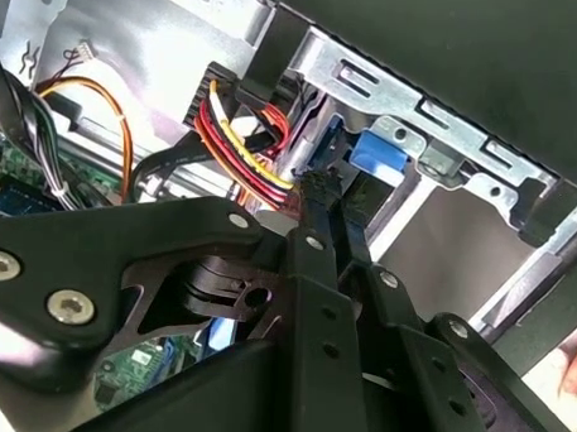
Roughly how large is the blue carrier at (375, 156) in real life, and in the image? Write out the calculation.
Real size ≈ 1.7 cm
Edges: (354, 145), (404, 171)
Size in pixels = sqrt((404 - 354)^2 + (171 - 145)^2) = 56 px
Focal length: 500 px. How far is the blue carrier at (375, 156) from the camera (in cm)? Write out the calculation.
Depth = focal length * real size / size in pixels = 500 * 1.7 / 56 = 15.2 cm
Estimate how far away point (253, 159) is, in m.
0.156
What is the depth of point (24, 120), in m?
0.218
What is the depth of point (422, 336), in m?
0.101
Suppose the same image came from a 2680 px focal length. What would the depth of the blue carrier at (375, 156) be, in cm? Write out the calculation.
Depth = focal length * real size / size in pixels = 2680 * 1.7 / 56 = 81.4 cm
